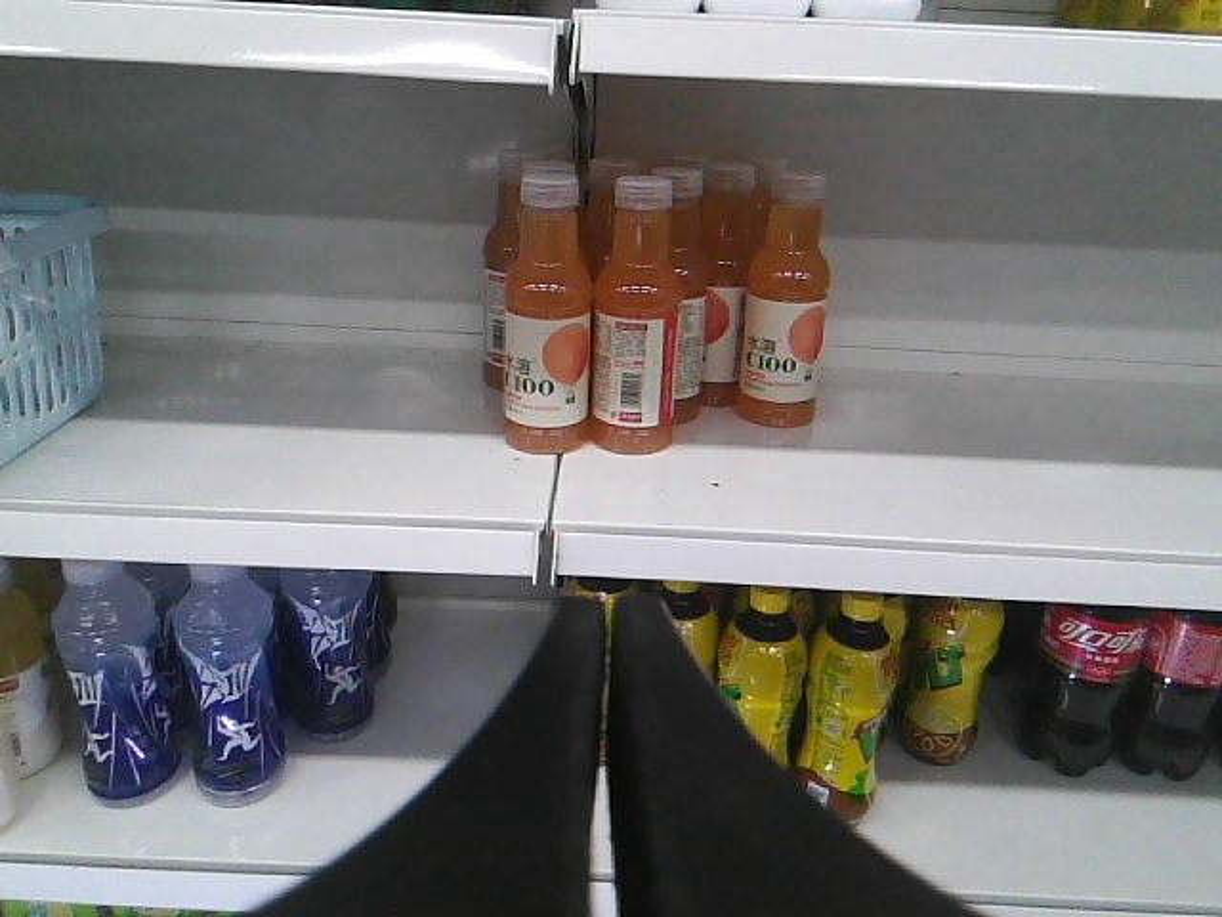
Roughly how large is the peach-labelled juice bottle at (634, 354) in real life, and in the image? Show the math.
Actual size ≈ 19.6 cm
Opposite edges: (627, 451), (647, 177)
Apparent size = √((647 − 627)² + (451 − 177)²) = 275 px
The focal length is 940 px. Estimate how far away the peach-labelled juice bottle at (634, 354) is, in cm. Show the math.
Distance from the camera = focal length × actual size ÷ apparent size = 940 × 19.6 ÷ 275 = 67.0 cm
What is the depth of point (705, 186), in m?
0.741
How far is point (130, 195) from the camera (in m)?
0.866
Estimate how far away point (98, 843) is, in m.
0.724
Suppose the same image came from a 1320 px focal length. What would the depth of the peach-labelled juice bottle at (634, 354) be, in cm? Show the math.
Distance from the camera = focal length × actual size ÷ apparent size = 1320 × 19.6 ÷ 275 = 94.1 cm
